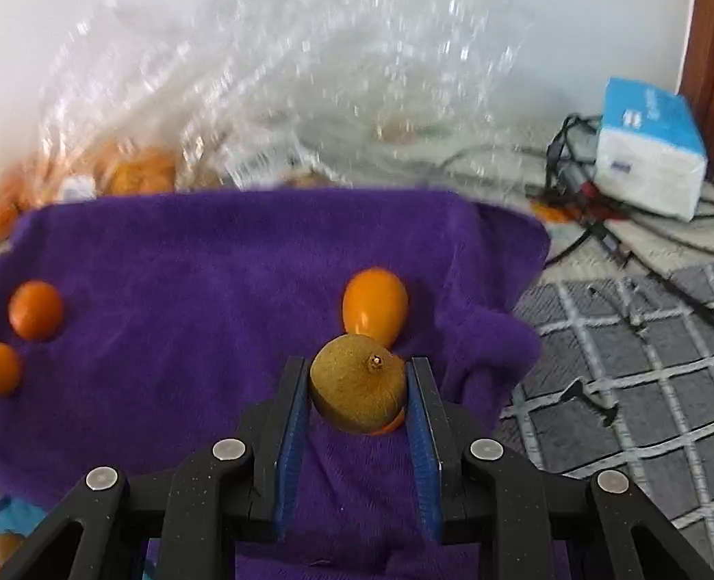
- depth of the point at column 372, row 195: 9.4 in
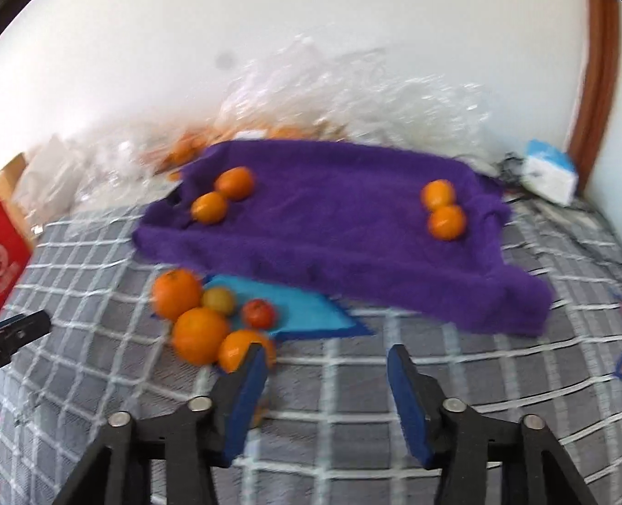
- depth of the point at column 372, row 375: 6.4 in
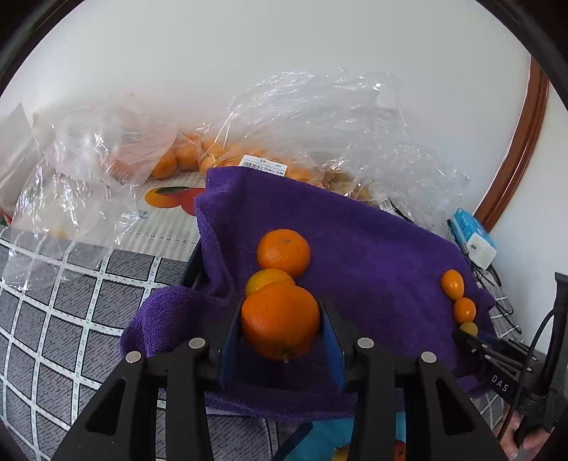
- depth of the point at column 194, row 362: 2.5 in
